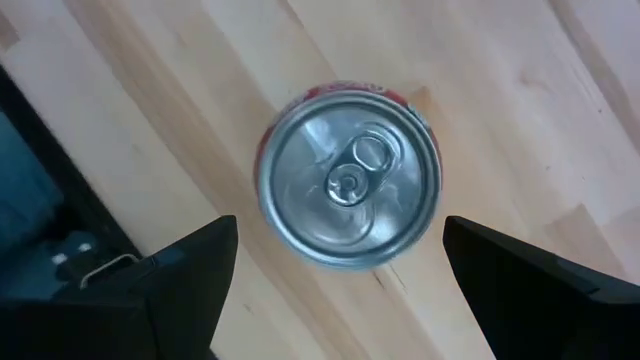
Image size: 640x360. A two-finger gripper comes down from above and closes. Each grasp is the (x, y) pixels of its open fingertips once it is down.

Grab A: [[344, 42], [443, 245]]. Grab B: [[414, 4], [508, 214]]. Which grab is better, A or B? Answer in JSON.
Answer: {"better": "A", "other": "misses"}

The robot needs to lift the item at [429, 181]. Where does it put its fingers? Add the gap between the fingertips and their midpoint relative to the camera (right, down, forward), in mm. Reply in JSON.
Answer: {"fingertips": [[243, 180], [451, 160]], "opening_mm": 81, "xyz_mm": [10, -2, 126]}

